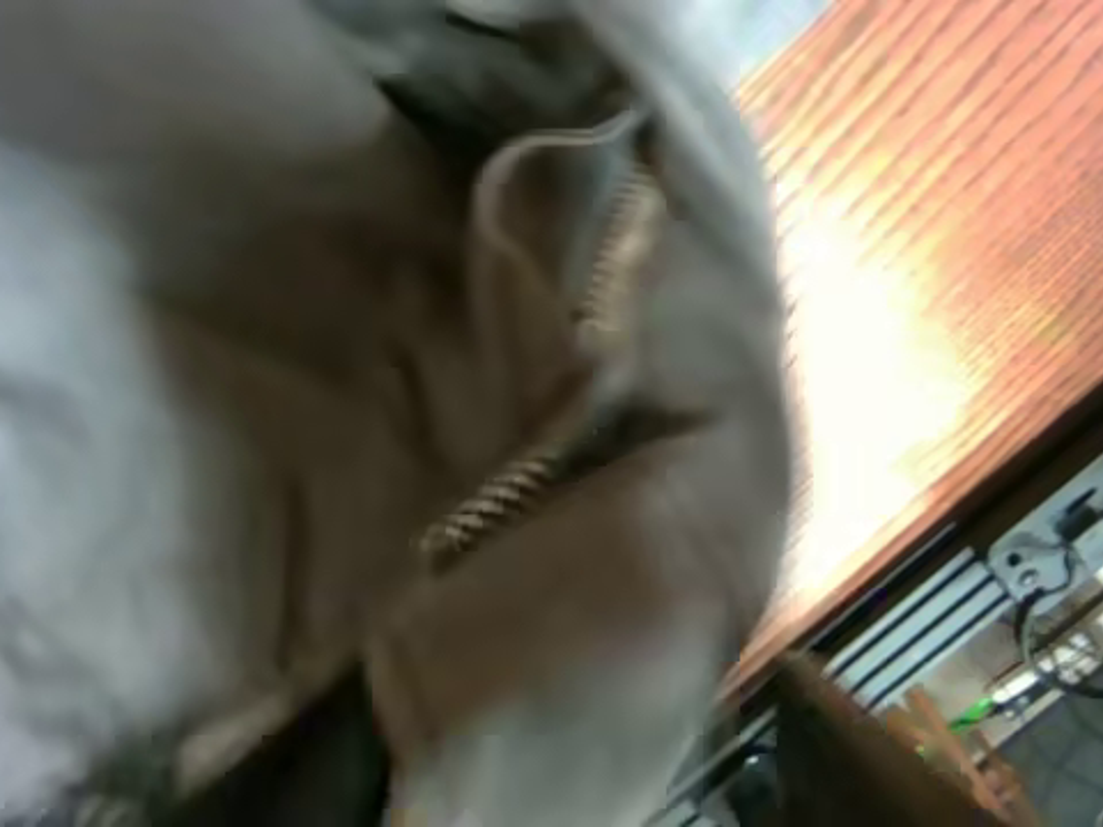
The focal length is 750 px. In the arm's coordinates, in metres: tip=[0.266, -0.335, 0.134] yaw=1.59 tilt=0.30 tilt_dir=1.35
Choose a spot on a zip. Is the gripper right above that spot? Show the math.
Zip: pixel (550, 449)
Spot straight below the gripper: (447, 287)
Gap right in the image ≈ 0.025 m
Gap up in the image ≈ -0.048 m
Image right, in the arm's axes = (cos(yaw), sin(yaw)) = (cos(1.59), sin(1.59)) = (-0.019, 1.000)
Image up, in the arm's axes = (-sin(yaw), cos(yaw)) = (-1.000, -0.019)
Move = gap right × image right + gap up × image up = 0.025 × (-0.019, 1.000) + (-0.048) × (-1.000, -0.019) = (0.048, 0.026) m
Target = tip + move = (0.266, -0.335) + (0.048, 0.026) = (0.314, -0.309) m
Distance to move = √(0.048² + 0.026²) = 0.055 m
Lined up (within 0.02 m)? 0.055 ≥ 0.02, so no
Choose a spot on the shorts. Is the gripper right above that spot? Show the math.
Shorts: pixel (159, 302)
Spot straight below the gripper: (447, 287)
Gap right in the image ≈ -0.075 m
Gap up in the image ≈ 0.003 m
Image right, in the arm's axes = (cos(yaw), sin(yaw)) = (cos(1.59), sin(1.59)) = (-0.019, 1.000)
Image up, in the arm's axes = (-sin(yaw), cos(yaw)) = (-1.000, -0.019)
Move = gap right × image right + gap up × image up = -0.075 × (-0.019, 1.000) + 0.003 × (-1.000, -0.019) = (-0.002, -0.075) m
Target = tip + move = (0.266, -0.335) + (-0.002, -0.075) = (0.264, -0.410) m
Distance to move = √((-0.002)² + (-0.075)²) = 0.075 m
Lined up (within 0.02 m)? 0.075 ≥ 0.02, so no
